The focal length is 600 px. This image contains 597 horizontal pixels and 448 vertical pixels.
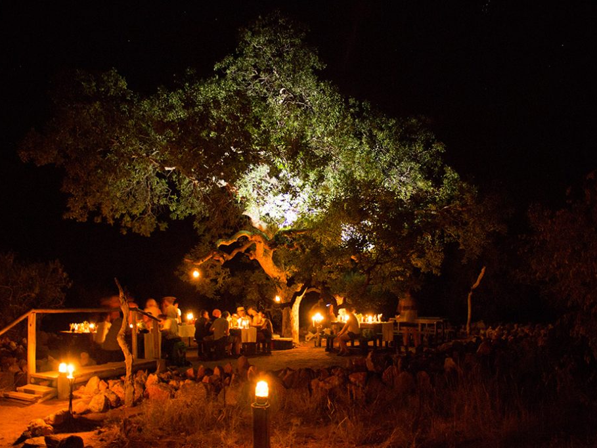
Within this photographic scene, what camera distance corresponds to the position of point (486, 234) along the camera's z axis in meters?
16.8

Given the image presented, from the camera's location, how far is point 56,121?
48.1 feet

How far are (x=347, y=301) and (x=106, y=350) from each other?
24.5 ft

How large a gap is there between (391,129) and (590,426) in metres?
11.0

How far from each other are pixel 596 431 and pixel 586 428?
0.36ft

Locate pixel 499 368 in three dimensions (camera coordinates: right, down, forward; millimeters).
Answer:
(2953, 2118, 8817)

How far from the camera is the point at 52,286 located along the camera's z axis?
15839 mm

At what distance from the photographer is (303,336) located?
1991 cm

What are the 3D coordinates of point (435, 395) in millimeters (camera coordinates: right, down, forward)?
(1810, 2274, 7959)

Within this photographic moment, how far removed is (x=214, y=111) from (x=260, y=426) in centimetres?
989

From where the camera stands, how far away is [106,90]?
47.8 feet

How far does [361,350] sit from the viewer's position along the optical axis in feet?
49.1

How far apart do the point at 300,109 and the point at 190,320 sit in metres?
7.55

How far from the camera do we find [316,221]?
14.3 meters

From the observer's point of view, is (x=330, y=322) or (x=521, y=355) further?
(x=330, y=322)

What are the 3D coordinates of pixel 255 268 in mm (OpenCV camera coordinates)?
(-1923, 1969, 26813)

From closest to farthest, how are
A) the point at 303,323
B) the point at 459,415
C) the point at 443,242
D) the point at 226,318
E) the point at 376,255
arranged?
the point at 459,415, the point at 376,255, the point at 226,318, the point at 443,242, the point at 303,323

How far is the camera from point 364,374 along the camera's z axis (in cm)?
862

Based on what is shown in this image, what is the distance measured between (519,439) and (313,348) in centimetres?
1096

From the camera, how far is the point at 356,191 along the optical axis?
13.2 m

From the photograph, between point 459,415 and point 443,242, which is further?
point 443,242

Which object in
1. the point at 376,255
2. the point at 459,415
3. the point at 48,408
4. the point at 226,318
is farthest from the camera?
the point at 226,318

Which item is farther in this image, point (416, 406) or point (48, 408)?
point (48, 408)
